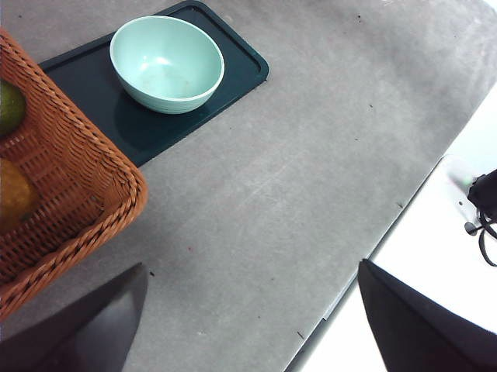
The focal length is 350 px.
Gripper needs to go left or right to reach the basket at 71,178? left
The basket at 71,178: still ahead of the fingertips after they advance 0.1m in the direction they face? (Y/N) Y
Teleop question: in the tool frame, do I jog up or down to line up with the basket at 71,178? down
